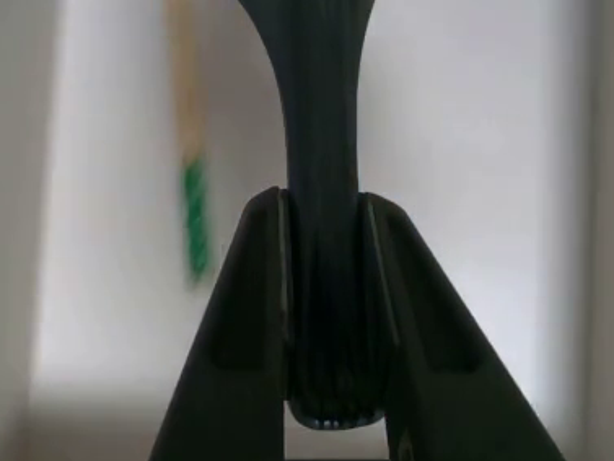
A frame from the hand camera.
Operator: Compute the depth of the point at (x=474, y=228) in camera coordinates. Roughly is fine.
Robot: 32 centimetres.
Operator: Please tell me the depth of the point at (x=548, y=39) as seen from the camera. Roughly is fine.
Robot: 32 centimetres.
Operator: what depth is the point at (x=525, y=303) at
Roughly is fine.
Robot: 32 centimetres.
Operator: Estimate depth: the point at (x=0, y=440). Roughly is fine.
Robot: 29 centimetres.
